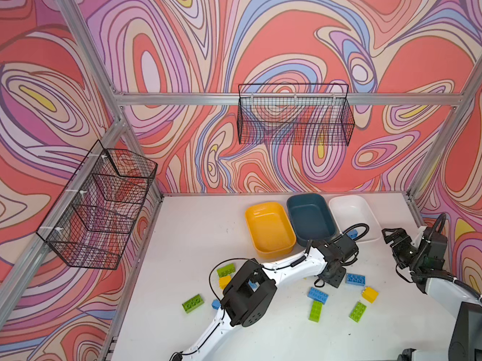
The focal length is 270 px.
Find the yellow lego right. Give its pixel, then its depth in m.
(369, 294), 0.909 m
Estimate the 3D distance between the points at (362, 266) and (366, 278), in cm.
5.5
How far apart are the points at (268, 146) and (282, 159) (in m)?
0.091
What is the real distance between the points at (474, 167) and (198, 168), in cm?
105.4
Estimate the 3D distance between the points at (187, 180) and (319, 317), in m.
0.828
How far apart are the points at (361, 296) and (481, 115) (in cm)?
72.0
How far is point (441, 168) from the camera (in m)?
1.086
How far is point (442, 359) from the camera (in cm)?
53.3
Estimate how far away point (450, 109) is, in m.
0.986
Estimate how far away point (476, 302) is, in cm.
49.3
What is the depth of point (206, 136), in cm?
106.3
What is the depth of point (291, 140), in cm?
109.6
